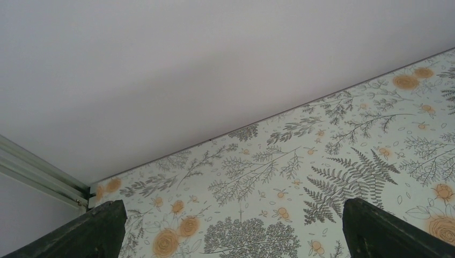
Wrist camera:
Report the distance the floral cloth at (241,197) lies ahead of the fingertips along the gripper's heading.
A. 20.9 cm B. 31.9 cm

A

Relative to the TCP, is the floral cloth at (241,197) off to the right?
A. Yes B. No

A

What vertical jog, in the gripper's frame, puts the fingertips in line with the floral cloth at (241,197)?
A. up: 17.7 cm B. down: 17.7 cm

B

